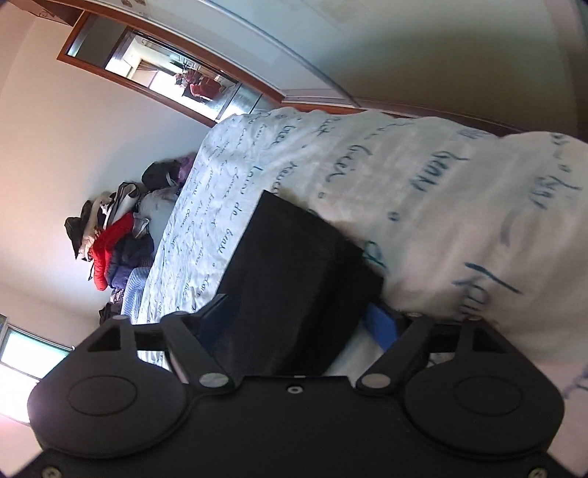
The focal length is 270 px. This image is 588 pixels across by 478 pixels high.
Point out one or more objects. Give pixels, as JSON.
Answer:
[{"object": "black pants", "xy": [290, 265]}]

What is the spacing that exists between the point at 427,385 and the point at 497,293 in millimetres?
73

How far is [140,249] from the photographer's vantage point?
1900mm

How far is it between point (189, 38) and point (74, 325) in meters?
3.209

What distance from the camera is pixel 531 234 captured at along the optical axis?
3.43 inches

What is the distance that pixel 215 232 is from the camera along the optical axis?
15.74 inches

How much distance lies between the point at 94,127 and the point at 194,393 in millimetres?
2780

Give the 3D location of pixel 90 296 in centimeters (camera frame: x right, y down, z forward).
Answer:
(-242.2, 70.3, 248.1)

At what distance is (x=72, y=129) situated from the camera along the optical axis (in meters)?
1.748

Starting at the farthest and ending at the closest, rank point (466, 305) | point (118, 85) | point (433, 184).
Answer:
1. point (118, 85)
2. point (433, 184)
3. point (466, 305)

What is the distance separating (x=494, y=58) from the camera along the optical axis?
0.858 feet

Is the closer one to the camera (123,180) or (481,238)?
(481,238)

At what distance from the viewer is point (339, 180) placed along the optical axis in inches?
8.12

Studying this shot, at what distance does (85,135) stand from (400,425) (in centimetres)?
284.6

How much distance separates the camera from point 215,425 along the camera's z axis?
0.042 m

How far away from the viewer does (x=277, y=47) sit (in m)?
0.727

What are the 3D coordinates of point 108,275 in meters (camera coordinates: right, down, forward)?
(-1.555, 0.319, 1.855)

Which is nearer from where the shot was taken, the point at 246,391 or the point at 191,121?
the point at 246,391
